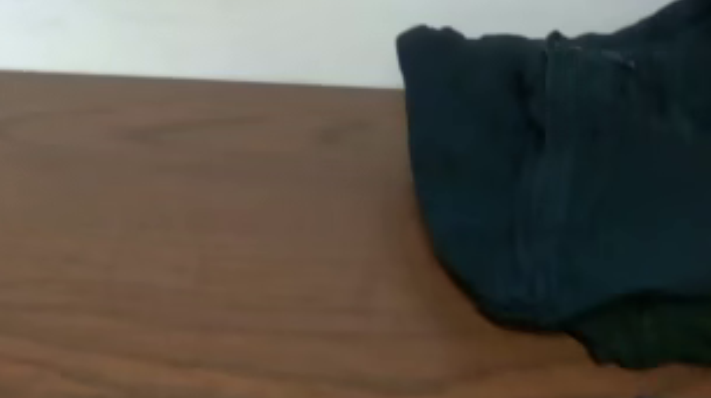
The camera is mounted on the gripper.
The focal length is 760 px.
viewer distance to pixel (201, 250) (cm): 41.3
viewer distance to pixel (231, 357) (cm): 34.6
viewer distance to pixel (472, 119) (cm): 46.1
viewer distance to pixel (644, 212) (cm): 38.6
